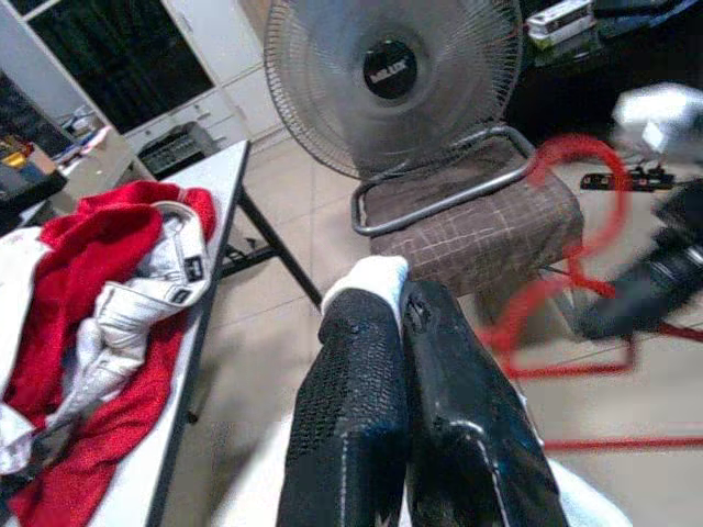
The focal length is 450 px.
Of the surface at (458, 346) and the surface at (222, 202), which sits deeper in the scene?
the surface at (222, 202)
How far into the scene is the surface at (144, 194), counting from the camera?
25.4 in
Estimate depth: the surface at (157, 495).
13.7 in
